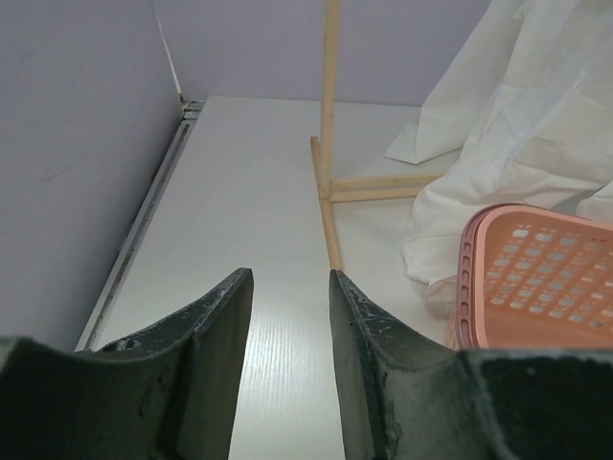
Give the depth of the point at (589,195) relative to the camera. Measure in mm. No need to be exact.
430 mm
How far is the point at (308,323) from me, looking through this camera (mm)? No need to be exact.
458 mm
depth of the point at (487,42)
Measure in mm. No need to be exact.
529 mm
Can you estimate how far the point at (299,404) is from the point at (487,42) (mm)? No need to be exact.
543 mm
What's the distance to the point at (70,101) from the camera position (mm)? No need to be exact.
447 mm
